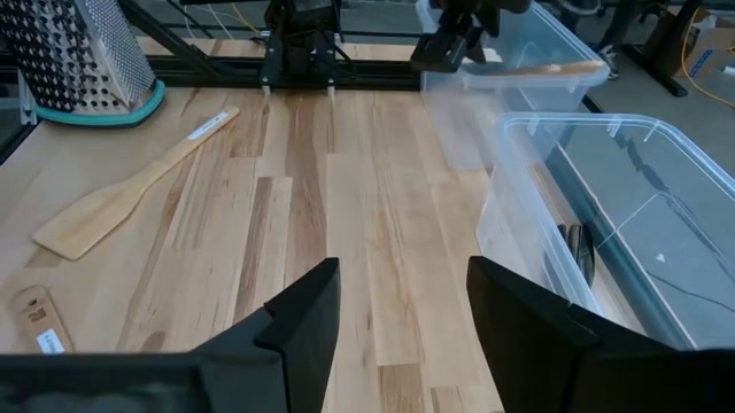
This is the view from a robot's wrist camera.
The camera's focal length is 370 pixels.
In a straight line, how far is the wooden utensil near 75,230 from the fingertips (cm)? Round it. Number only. 45
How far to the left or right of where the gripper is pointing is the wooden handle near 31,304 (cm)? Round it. left: 33
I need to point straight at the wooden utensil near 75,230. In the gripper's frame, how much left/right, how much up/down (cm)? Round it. left: 34 / down: 11
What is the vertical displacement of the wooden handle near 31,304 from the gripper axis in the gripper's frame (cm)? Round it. down: 15
